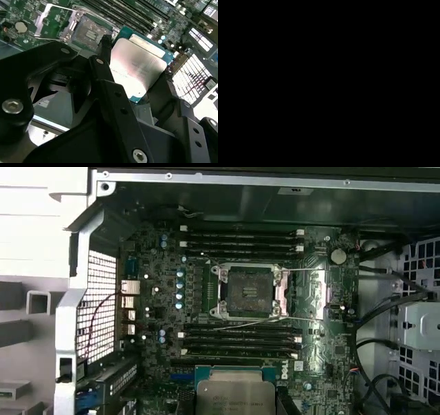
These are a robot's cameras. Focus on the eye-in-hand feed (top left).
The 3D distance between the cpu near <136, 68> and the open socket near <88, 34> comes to 22.5 cm.
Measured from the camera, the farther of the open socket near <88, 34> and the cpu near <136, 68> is the open socket.
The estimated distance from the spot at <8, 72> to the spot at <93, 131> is 4.0 cm.
